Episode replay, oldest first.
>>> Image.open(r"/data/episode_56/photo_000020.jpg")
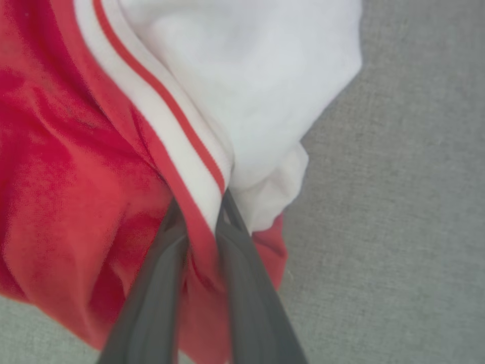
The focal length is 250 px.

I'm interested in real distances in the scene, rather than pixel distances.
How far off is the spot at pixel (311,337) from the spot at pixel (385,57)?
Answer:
About 14 cm, straight-line.
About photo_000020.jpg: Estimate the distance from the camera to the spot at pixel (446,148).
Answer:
Estimated at 13 cm.
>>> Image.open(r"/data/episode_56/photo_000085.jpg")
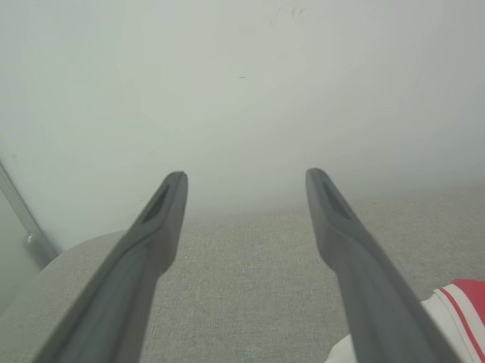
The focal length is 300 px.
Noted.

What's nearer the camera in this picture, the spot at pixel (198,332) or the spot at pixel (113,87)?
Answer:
The spot at pixel (198,332) is the nearer one.
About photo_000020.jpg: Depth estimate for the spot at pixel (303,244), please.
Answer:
Its depth is about 13 cm.
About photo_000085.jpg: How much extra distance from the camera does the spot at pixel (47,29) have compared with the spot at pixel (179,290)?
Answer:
by 19 cm
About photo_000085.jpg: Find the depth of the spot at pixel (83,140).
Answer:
The camera is 61 cm from the spot at pixel (83,140).
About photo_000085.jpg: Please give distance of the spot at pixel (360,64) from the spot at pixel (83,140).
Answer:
I'd say 55 cm.
